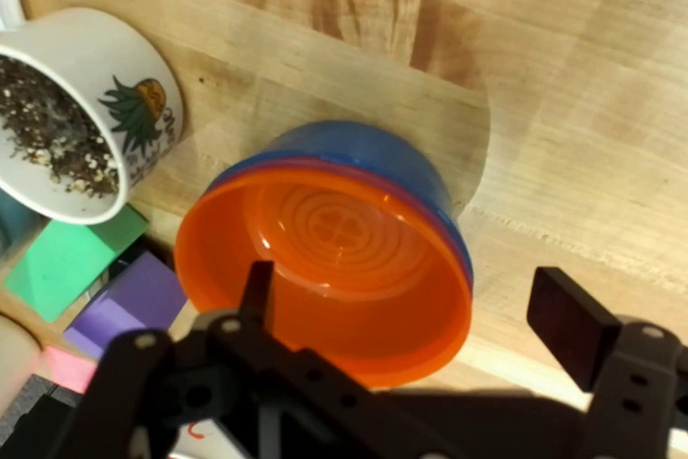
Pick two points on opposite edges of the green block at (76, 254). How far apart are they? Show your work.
Physical size ~ 3.9 cm
Edges: (47, 225), (98, 276)
Size in the image = sqrt((98 - 47)**2 + (276 - 225)**2) = 72 px
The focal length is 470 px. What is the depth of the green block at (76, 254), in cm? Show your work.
Distance from the camera = focal length * physical size / size in the image = 470 * 3.9 / 72 = 25.5 cm
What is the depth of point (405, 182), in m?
0.16
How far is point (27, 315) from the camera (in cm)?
42.9
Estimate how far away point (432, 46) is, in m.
0.17
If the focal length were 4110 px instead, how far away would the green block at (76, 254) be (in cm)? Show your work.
Distance from the camera = focal length * physical size / size in the image = 4110 * 3.9 / 72 = 222.6 cm
